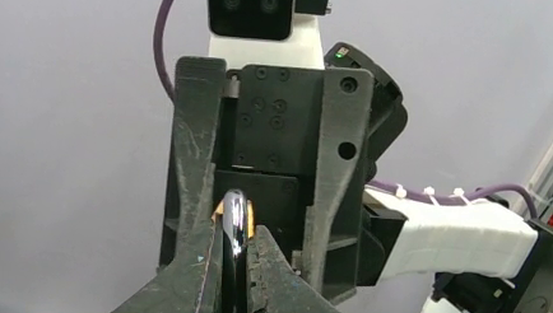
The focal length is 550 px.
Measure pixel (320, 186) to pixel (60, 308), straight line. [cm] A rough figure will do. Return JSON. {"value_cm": 65}
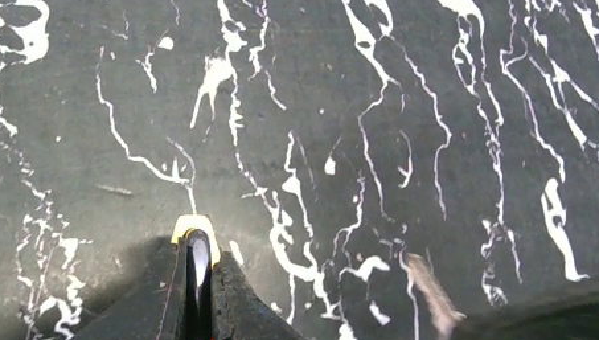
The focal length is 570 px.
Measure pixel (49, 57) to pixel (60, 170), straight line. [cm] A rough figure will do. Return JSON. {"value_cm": 5}
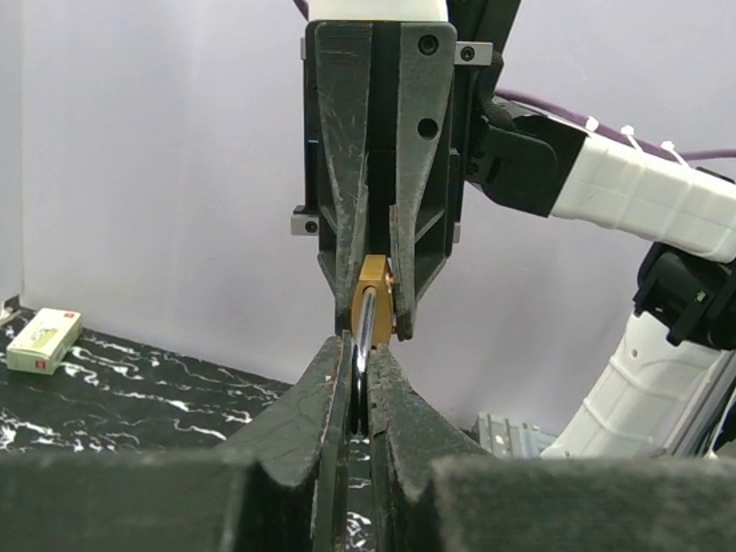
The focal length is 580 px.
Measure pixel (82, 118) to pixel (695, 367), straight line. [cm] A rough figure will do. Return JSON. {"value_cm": 79}
